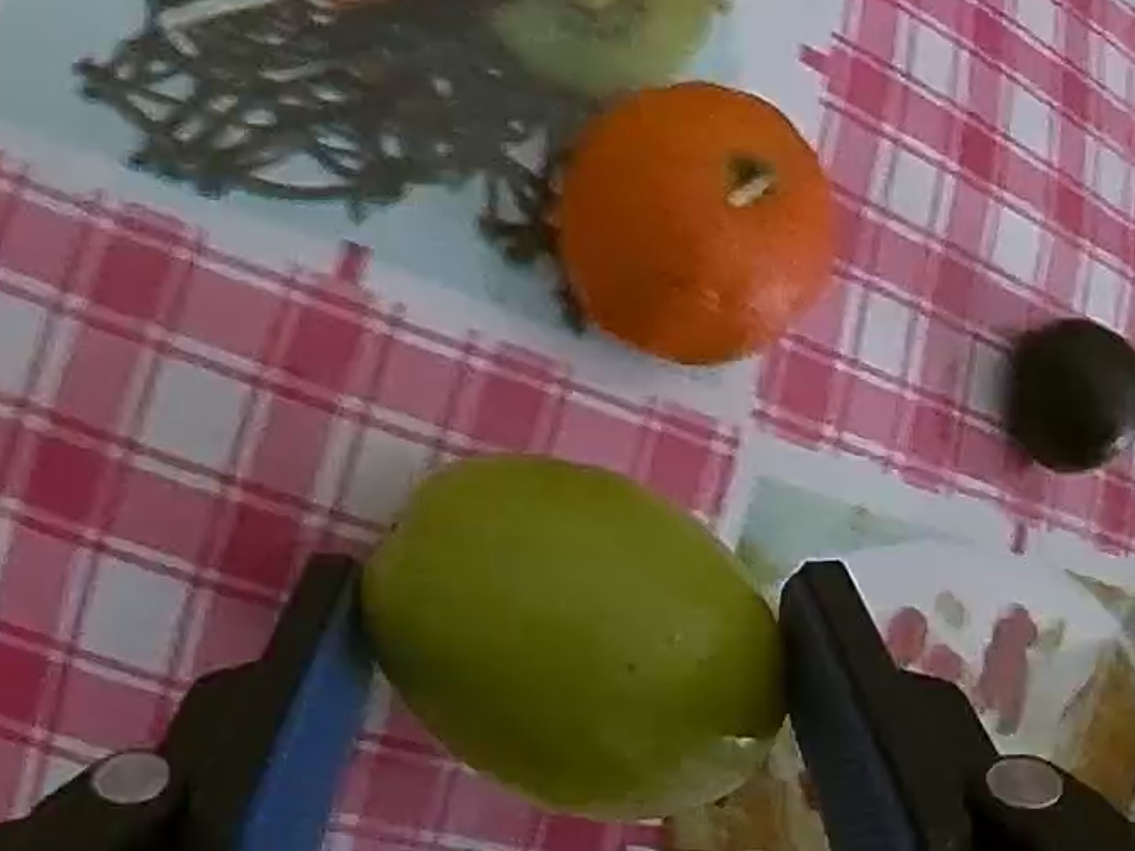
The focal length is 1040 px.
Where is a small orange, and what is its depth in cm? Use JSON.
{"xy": [692, 204], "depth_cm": 12.2}
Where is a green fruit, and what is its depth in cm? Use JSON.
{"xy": [559, 624], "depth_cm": 10.1}
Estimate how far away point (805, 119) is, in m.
0.165
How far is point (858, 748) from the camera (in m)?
0.087
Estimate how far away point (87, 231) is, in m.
0.122
